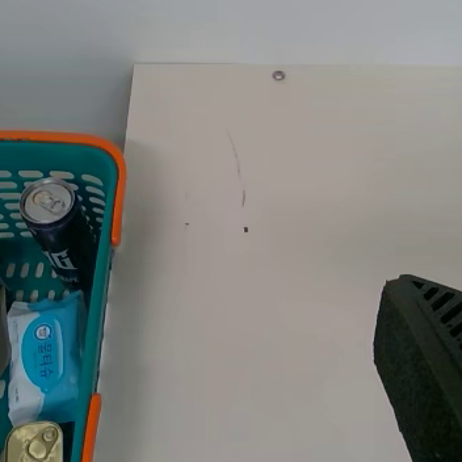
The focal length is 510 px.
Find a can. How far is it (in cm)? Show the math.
Position in the image: (50, 208)
Edge pixels: (43, 248), (89, 225)
Span in the image = sqrt((89 - 43)**2 + (248 - 225)**2) = 51 px
True span ~ 5.2 cm
Depth = focal length * true span / span in the image = 510 * 5.2 / 51 = 52.0 cm
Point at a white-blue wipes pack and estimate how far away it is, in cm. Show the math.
Position in the image: (45, 328)
Edge pixels: (46, 301), (46, 419)
Span in the image = 419 - 301 = 118 px
True span ~ 13.0 cm
Depth = focal length * true span / span in the image = 510 * 13.0 / 118 = 56.2 cm
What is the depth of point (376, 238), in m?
0.499
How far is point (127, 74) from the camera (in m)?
0.614
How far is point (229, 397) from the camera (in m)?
0.429
